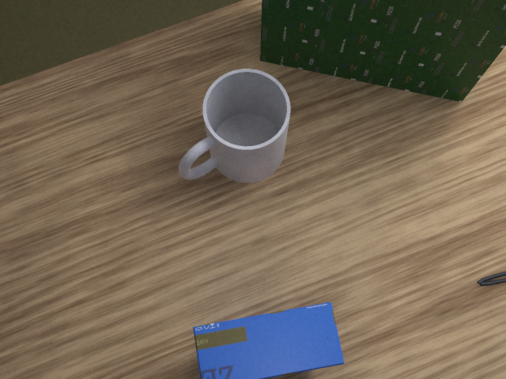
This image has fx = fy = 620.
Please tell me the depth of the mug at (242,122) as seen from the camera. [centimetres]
60.8
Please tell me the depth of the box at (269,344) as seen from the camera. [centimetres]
38.2
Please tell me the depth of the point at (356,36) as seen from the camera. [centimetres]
54.9
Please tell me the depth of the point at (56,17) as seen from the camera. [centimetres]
144.6
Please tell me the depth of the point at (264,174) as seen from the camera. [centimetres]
58.1
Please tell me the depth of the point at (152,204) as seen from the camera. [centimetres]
58.8
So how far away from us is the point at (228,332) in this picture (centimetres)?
38.4
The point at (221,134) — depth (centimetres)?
60.4
